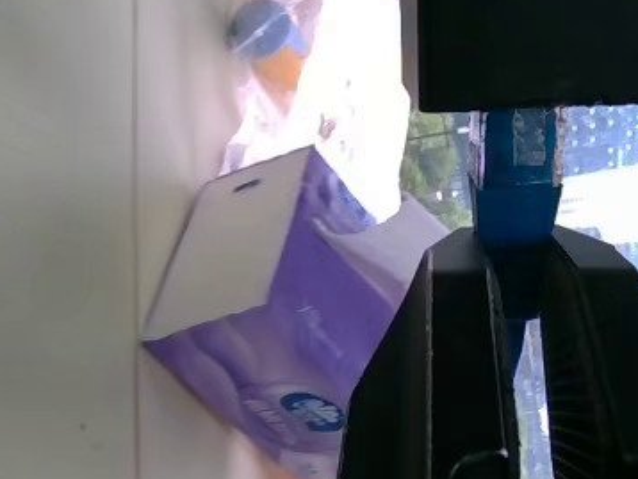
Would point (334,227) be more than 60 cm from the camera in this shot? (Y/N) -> N
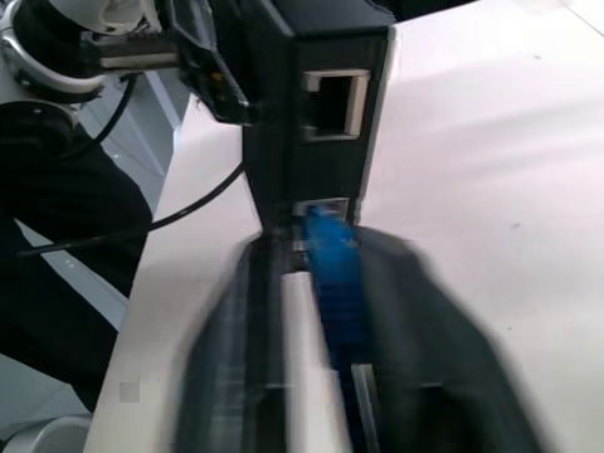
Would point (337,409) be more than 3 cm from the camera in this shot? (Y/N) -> Y
